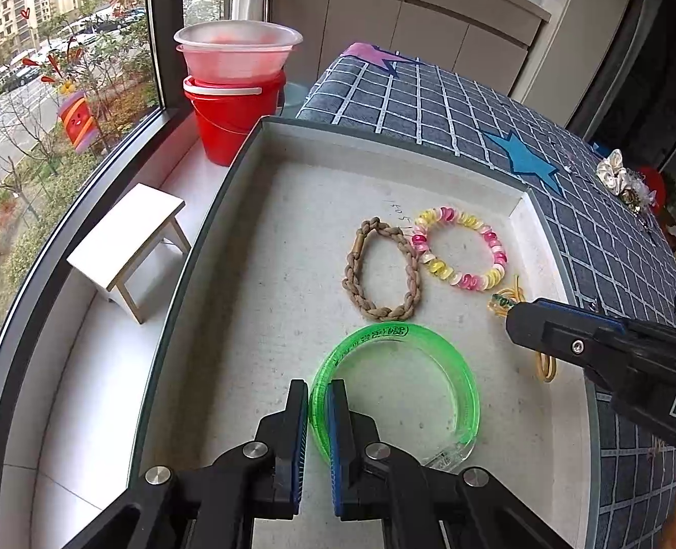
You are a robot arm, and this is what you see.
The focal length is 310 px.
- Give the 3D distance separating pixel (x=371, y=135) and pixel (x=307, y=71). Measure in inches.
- 53.7 in
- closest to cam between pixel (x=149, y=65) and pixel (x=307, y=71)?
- Looks like pixel (x=149, y=65).
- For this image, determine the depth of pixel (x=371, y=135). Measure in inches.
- 8.1 in.
